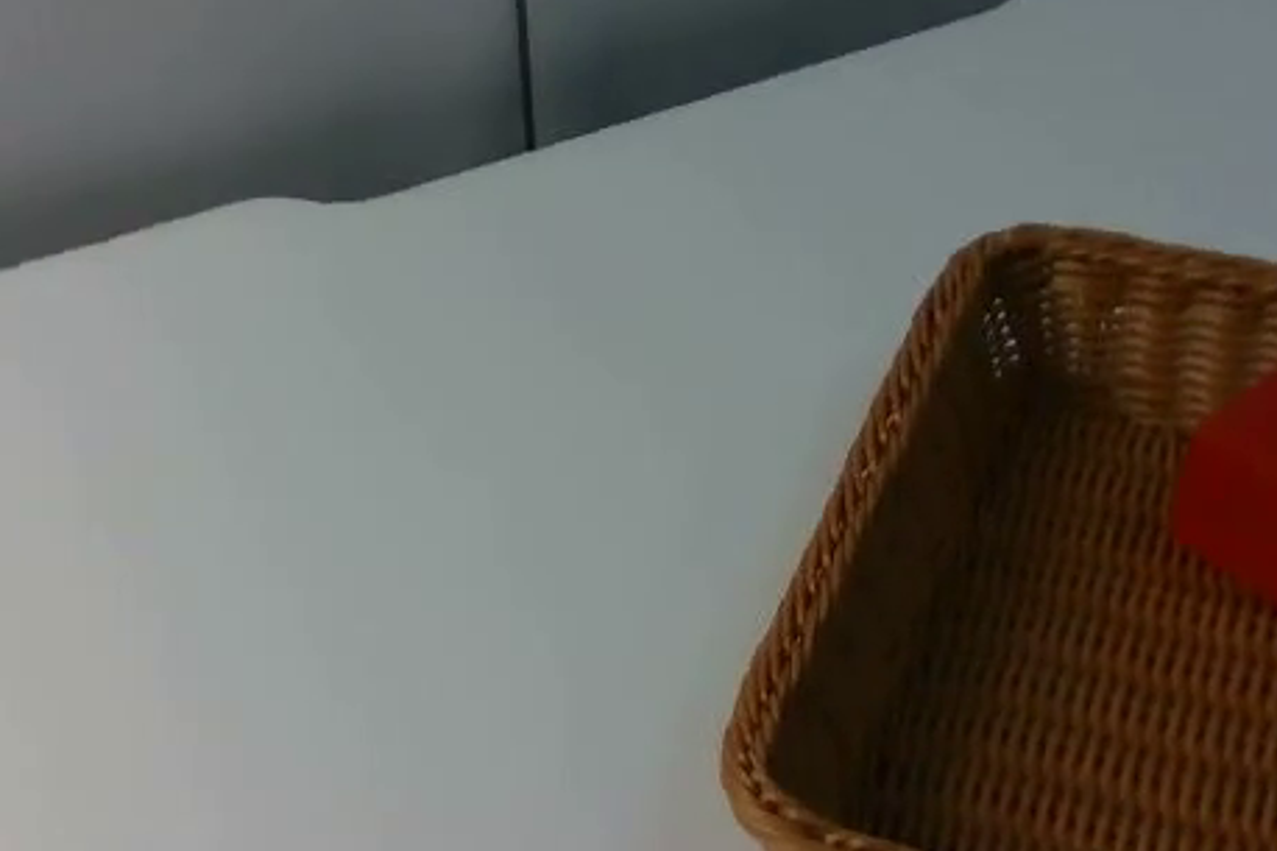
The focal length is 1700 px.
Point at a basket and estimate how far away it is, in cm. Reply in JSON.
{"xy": [885, 648], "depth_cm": 53.8}
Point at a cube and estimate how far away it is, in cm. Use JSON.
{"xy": [1272, 481], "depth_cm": 53.5}
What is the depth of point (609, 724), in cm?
55.7
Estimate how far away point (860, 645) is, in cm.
52.3
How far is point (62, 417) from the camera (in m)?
0.700
